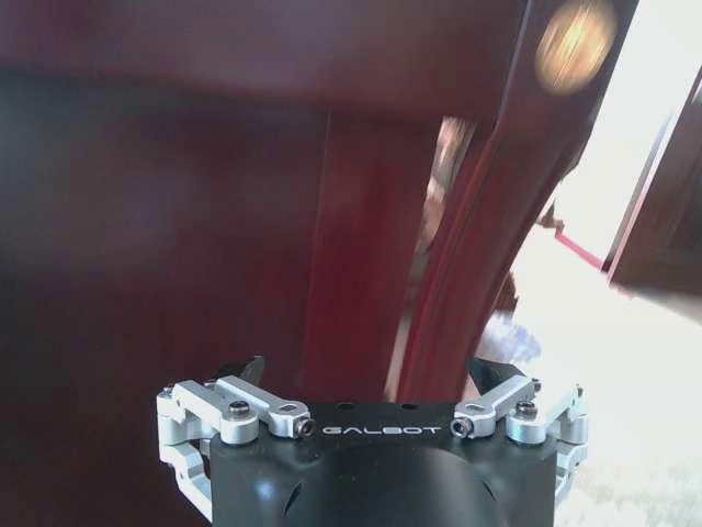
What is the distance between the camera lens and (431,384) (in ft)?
1.50
